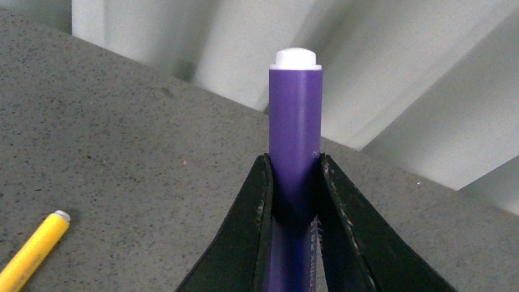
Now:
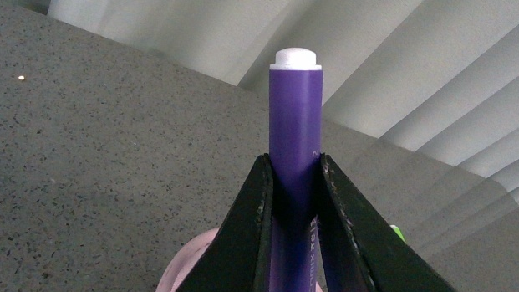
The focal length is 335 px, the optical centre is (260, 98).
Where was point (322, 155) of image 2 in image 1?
on the gripper
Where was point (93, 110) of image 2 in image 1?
hidden
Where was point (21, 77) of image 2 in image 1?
hidden
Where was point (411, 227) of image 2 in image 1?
out of view
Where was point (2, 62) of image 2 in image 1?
hidden
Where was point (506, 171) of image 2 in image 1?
out of view
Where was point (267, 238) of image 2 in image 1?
on the gripper
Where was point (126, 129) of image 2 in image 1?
hidden
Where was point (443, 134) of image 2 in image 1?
out of view
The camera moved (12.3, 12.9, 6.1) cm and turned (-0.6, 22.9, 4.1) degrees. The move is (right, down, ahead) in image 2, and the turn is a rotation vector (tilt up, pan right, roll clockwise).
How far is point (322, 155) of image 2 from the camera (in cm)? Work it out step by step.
Match in image 1: it moves with the camera, so can't triangulate
Estimated depth ≈ 9.7 cm
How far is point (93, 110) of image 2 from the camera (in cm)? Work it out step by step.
Match in image 1: hidden, so can't triangulate
Estimated depth ≈ 29.0 cm
